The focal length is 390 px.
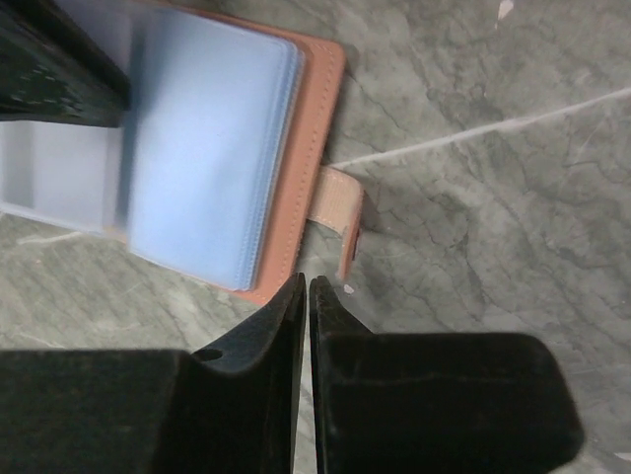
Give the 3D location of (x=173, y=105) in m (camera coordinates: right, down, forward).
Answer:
(-0.057, -0.049, 0.146)

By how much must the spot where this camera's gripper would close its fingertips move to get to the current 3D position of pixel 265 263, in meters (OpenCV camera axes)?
(-0.020, -0.005, 0.006)

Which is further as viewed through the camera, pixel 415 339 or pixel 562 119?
pixel 562 119

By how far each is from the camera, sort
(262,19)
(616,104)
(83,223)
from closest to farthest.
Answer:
(616,104) → (262,19) → (83,223)

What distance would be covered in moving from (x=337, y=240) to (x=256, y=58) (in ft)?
0.23

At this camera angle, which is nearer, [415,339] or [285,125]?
[415,339]

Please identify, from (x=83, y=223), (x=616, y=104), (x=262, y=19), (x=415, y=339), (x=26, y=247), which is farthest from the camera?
(x=26, y=247)

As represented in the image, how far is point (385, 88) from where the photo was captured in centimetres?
13.2

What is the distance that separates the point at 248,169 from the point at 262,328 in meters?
0.07

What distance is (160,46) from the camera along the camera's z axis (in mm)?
140

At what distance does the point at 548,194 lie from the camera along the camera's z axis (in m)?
0.12

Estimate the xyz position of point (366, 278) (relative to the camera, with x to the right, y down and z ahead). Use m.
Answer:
(0.017, 0.018, 0.152)

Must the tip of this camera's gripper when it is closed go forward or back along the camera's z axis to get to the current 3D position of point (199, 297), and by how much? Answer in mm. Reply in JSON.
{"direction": "forward", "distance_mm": 31}

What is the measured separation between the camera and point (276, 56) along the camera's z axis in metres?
0.13

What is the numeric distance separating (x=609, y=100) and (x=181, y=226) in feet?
0.51

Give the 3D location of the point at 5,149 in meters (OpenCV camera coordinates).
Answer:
(-0.139, -0.037, 0.168)

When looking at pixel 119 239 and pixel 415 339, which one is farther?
pixel 119 239

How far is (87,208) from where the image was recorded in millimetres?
168

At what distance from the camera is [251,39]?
0.427ft

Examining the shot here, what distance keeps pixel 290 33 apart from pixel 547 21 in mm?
81

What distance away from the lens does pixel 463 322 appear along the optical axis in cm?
14.5

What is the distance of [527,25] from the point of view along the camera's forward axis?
11.5 cm

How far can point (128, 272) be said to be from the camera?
190 mm

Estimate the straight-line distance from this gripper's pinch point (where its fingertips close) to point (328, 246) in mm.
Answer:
14

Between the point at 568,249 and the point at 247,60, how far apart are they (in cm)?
12.5

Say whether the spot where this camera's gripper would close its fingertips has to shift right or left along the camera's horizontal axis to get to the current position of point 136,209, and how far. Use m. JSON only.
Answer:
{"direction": "left", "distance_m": 0.076}

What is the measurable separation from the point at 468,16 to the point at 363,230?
7.8 cm
